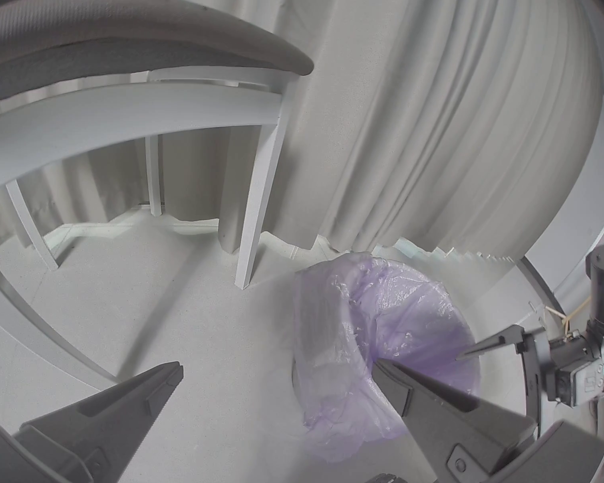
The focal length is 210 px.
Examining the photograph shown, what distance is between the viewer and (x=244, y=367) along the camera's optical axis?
1.068 feet

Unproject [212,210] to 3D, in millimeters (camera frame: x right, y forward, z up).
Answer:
(-252, 555, 93)

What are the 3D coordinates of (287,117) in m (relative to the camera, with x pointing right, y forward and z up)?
(-0.015, 0.254, 0.165)

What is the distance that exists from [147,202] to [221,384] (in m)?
0.576

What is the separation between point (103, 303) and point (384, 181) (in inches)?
28.42

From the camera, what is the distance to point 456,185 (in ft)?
2.323

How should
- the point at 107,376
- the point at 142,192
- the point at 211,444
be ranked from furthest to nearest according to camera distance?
the point at 142,192
the point at 211,444
the point at 107,376

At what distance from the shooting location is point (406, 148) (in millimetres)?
469

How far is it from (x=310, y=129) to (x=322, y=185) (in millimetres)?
131

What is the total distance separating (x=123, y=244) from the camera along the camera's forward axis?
1.398 ft

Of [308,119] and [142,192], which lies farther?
[142,192]

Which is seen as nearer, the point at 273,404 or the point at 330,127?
the point at 273,404

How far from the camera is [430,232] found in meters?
0.844

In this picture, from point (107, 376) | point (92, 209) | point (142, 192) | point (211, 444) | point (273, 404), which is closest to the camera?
point (107, 376)

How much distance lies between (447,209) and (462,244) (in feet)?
1.359

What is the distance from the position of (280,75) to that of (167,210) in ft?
1.613

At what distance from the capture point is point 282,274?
537 millimetres

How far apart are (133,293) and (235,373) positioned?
27.8cm

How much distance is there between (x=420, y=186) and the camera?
640 mm

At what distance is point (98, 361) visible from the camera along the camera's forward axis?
21.6 centimetres

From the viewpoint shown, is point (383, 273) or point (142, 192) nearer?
point (383, 273)

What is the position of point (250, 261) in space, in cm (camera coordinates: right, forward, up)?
(-10.3, 40.7, -3.9)

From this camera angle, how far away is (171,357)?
28.7 cm
